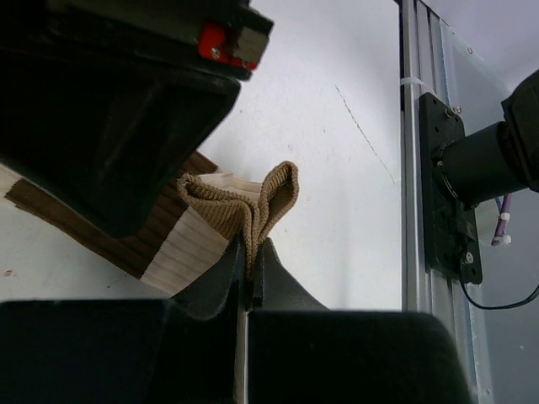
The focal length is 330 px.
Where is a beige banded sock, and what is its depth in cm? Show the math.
Location: (231, 212)
Edge pixels: (215, 229), (292, 163)
Span in the image = √((292 - 215)² + (229 - 163)²) = 101 px
True span ≈ 4.6 cm
Distance from the camera = focal length × true span / span in the image = 330 × 4.6 / 101 = 15.0 cm
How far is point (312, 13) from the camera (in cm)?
30.8
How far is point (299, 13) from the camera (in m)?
0.297
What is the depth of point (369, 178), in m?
0.273
